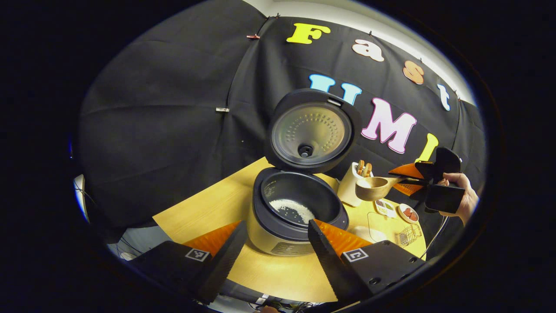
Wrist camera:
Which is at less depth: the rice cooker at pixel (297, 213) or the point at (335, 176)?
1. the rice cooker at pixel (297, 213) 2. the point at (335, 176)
1
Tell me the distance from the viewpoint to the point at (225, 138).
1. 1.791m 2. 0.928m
2
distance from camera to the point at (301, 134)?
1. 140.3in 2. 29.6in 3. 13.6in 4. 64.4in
3
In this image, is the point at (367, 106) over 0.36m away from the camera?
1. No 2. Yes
2
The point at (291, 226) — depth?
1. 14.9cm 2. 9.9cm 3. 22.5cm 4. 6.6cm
3
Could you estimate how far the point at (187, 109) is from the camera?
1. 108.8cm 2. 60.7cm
2
